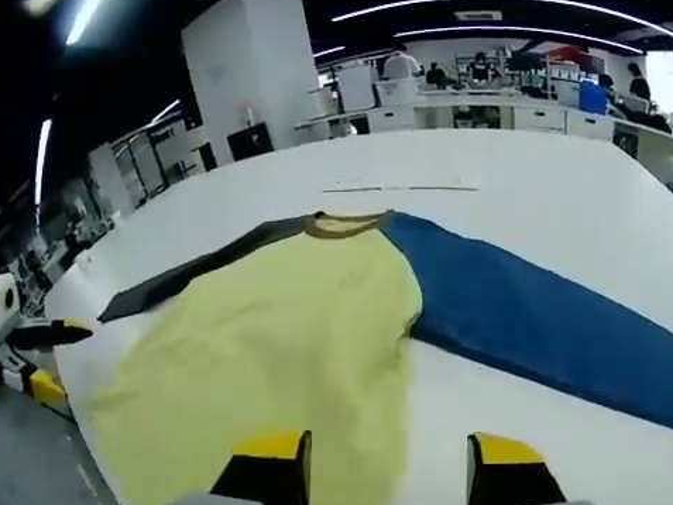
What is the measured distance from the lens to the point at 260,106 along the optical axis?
8.149 feet

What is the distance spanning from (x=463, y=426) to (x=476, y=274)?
0.499ft

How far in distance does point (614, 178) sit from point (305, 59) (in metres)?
3.189

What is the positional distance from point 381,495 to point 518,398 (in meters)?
0.109

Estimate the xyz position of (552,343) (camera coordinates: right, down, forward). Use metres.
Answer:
(0.160, 0.064, 0.172)

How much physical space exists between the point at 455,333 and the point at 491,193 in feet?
0.993

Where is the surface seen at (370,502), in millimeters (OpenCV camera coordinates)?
(13, 138, 122)

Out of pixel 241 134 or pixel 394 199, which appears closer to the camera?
pixel 394 199

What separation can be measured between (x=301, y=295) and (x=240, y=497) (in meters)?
0.245

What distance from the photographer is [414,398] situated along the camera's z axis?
6.94 inches

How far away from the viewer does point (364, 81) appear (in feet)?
6.982

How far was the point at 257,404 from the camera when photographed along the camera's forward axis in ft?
0.670

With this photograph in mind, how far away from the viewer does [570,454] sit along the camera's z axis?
0.102 m

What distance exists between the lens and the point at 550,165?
48.8 cm

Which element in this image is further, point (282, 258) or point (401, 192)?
point (401, 192)

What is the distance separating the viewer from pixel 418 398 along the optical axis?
176 mm

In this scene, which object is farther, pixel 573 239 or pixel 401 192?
pixel 401 192

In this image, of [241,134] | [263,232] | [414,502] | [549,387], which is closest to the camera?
[414,502]

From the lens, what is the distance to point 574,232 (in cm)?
28.4

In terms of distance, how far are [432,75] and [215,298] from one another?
5681mm

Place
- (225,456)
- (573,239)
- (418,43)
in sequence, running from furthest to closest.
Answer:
(418,43) > (573,239) > (225,456)

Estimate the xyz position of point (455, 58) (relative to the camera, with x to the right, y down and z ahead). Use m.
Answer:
(2.184, -4.127, 4.846)

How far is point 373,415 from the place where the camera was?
0.171 meters
